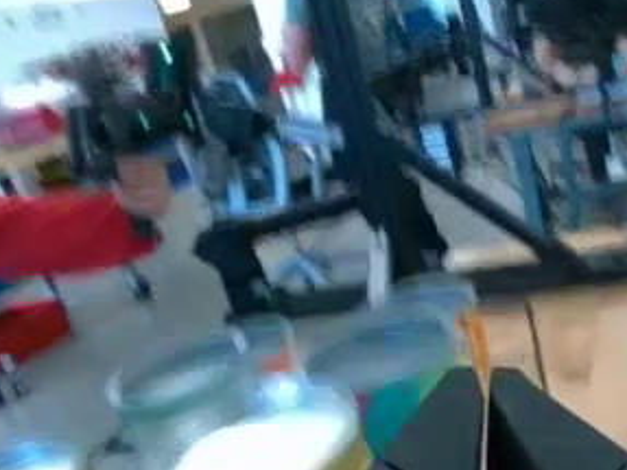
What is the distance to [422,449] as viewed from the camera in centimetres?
7.5

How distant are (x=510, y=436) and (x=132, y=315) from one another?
169.12 inches

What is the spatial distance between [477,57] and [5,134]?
2589mm

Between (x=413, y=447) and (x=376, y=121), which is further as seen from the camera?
(x=376, y=121)

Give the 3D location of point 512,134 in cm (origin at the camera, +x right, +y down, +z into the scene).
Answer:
(46.2, -23.2, 161.0)

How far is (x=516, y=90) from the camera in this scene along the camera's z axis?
1.639m

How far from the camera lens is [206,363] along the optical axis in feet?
1.093

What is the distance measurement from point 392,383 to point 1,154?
3589 mm

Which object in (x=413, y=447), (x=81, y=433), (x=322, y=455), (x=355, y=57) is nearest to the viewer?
(x=413, y=447)

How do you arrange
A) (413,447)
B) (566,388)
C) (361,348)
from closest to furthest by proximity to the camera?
(413,447) < (361,348) < (566,388)

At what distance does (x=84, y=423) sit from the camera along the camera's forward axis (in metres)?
3.003

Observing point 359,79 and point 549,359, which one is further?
point 359,79

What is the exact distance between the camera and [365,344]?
29.5 cm

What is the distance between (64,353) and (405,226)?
11.389ft

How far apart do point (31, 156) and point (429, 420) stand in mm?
3645

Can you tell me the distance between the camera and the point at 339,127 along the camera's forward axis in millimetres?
837

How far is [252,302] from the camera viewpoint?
96.3 centimetres

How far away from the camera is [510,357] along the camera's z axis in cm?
69.8

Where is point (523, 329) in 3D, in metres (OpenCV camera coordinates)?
(0.230, 0.102, 0.746)

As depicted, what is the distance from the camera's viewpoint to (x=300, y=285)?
962mm

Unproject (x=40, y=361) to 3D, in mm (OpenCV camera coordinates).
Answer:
(-1428, 682, 3947)

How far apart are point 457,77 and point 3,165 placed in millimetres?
2463
